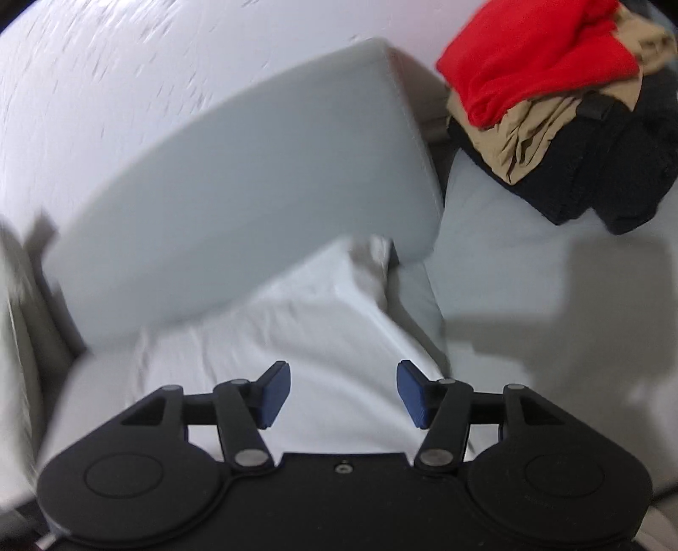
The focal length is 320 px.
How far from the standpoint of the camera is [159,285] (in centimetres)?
41.7

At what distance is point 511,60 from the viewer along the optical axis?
0.539 feet

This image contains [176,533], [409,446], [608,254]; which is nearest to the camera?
[176,533]

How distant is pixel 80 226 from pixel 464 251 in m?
0.610

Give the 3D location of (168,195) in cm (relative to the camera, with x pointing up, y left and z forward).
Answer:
(13.2, 23.2, 35.1)

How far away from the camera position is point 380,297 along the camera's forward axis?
301 mm

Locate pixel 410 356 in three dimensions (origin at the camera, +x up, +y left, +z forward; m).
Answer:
(-0.050, -0.054, 0.261)

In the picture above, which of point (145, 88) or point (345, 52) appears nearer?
point (345, 52)

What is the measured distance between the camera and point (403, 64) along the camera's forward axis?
320mm

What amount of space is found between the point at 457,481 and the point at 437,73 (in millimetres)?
431

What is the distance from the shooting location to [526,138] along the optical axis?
17.7cm

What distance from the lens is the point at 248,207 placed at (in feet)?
1.111

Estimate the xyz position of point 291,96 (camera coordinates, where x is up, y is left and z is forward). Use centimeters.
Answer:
(20.7, 5.7, 27.6)

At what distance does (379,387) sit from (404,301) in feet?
0.283

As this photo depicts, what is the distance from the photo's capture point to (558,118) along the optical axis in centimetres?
15.5

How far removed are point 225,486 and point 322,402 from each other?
21.8 cm

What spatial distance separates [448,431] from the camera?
0.068 m

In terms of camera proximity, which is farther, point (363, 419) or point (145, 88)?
point (145, 88)

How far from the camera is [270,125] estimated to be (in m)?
0.293

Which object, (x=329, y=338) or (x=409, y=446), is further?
(x=329, y=338)

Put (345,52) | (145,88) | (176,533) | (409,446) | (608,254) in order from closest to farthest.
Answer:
(176,533), (608,254), (409,446), (345,52), (145,88)

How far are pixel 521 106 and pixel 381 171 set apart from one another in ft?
0.510

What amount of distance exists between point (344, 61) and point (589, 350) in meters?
0.324
